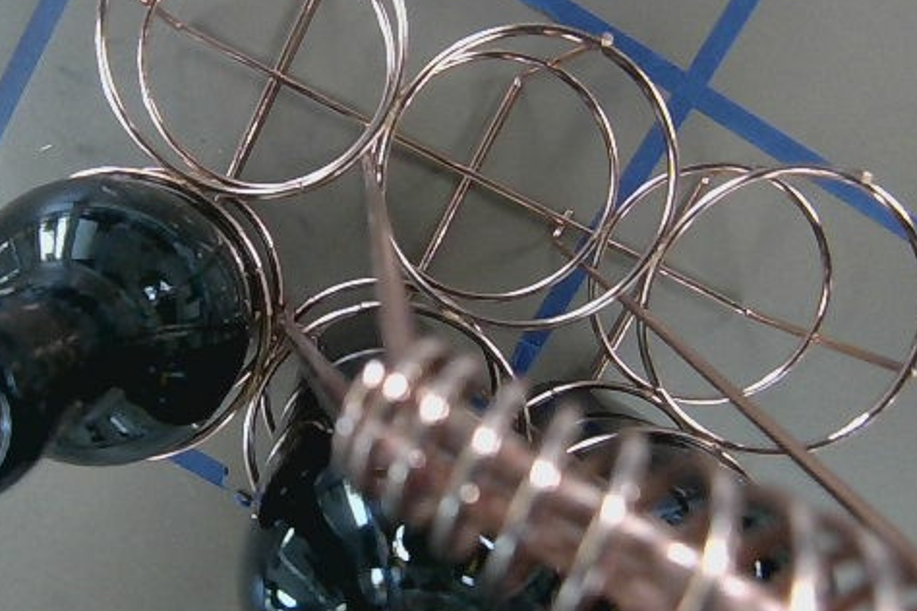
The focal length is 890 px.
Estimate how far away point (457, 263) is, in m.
0.372
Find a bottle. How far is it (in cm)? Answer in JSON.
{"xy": [95, 335], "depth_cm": 16.9}
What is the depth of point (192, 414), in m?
0.216
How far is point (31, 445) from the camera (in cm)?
12.9
